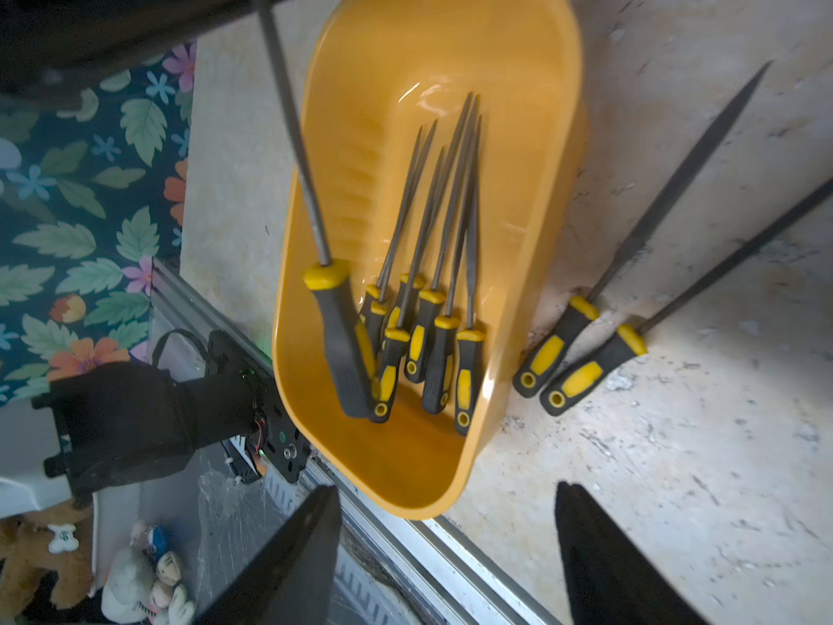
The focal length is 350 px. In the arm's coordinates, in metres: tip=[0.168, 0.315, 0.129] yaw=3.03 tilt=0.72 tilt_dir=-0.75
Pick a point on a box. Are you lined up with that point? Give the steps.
Box: pixel (545, 107)
Spot straight below the gripper: (564, 401)
Error right in the picture ~ -0.015 m
Error up in the picture ~ 0.146 m
Picture right, in the arm's axes = (cos(yaw), sin(yaw)) = (cos(3.03), sin(3.03)) = (-0.994, 0.111)
Picture up, in the arm's axes = (-sin(yaw), cos(yaw)) = (-0.111, -0.994)
Move = error right * picture right + error up * picture up = -0.015 * (-0.994, 0.111) + 0.146 * (-0.111, -0.994) = (-0.001, -0.147) m
Goal = tip + move = (0.168, 0.315) + (-0.001, -0.147) = (0.167, 0.168) m
Distance to move = sqrt((-0.001)**2 + (-0.147)**2) = 0.147 m
Lined up (within 0.02 m)? 0.147 >= 0.02, so no
